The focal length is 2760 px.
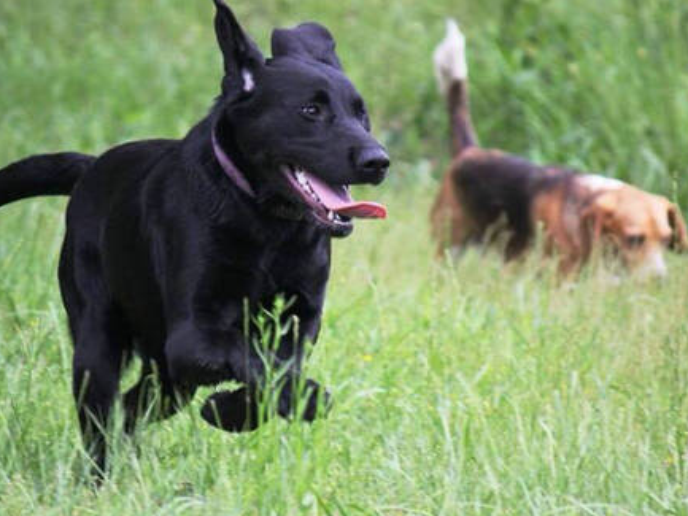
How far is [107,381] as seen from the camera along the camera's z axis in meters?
8.21

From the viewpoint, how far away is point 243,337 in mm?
7507

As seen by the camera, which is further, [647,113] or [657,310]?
[647,113]

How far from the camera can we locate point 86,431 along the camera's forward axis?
26.6 ft

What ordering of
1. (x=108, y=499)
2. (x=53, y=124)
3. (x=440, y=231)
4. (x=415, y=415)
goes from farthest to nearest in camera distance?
(x=53, y=124) > (x=440, y=231) > (x=415, y=415) > (x=108, y=499)

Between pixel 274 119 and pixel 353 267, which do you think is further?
pixel 353 267

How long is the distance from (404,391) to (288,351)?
1.61 metres

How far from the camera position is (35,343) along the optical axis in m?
8.83

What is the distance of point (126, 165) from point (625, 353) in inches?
92.8

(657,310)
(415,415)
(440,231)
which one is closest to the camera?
(415,415)

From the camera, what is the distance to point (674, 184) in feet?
31.4

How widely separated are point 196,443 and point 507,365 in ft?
7.85

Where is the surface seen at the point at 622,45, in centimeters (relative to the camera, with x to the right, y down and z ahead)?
(187, -143, 1857)

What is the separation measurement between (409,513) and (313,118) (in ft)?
4.13

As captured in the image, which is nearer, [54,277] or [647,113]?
[54,277]

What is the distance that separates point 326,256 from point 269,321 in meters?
0.25

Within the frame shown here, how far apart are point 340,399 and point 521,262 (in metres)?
5.62

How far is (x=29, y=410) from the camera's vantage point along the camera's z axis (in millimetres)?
7884

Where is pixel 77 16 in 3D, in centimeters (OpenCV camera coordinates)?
(-224, -203, 2316)

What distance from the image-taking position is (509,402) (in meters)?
8.44

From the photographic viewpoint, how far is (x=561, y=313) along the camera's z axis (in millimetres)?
11371

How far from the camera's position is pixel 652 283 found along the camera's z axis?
42.0 ft

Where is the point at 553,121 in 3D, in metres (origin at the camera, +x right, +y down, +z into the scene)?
(1.43, -0.93, 18.83)
